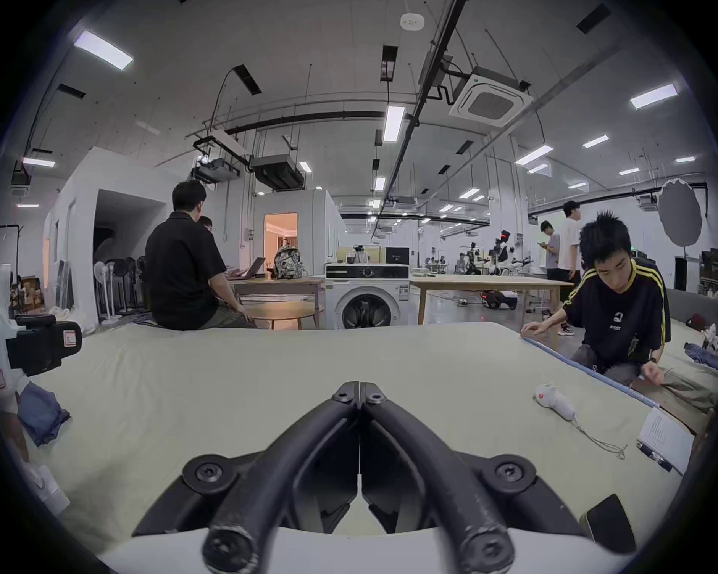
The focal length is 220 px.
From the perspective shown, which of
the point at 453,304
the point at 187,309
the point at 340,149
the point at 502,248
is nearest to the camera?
the point at 187,309

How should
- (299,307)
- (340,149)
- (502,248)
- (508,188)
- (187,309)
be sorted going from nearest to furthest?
(187,309)
(299,307)
(502,248)
(508,188)
(340,149)

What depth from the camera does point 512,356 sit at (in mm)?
601

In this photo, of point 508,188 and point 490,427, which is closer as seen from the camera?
point 490,427

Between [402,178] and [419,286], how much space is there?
8.403 metres

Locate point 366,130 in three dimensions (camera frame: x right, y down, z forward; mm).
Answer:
(246, -5041, 5808)

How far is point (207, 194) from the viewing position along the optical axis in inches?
189.82

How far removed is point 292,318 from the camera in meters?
1.656

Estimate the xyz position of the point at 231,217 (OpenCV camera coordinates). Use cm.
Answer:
(-372.1, -201.9, 542.2)

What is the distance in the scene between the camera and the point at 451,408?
40.0 cm

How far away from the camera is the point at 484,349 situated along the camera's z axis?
691 millimetres

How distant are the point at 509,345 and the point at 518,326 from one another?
2665mm

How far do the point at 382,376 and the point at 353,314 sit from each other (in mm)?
1030

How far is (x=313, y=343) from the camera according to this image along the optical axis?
80.4cm

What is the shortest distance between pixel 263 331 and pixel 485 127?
766.4 centimetres

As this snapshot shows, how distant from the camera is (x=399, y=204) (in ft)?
27.197

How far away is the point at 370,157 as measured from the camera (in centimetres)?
758.2

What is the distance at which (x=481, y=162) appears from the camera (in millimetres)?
5798

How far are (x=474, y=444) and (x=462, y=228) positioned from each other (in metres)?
8.736

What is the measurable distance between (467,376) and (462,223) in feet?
27.877

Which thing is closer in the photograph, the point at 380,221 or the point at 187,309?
the point at 187,309

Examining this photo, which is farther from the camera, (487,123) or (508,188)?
(508,188)

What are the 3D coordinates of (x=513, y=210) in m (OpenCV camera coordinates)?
(4.691, -2.334, 5.229)
